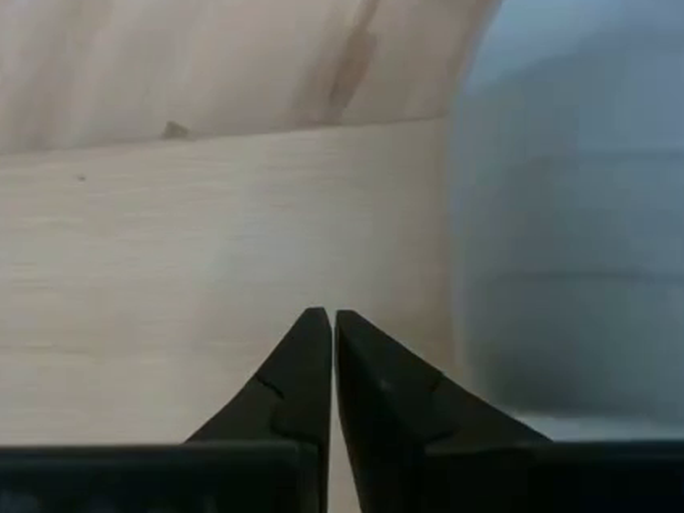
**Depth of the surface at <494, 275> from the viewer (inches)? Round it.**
6 inches

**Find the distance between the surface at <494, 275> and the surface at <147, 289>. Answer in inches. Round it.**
4 inches

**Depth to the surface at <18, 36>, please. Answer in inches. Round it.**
9 inches

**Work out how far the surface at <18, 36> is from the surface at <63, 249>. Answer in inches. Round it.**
5 inches

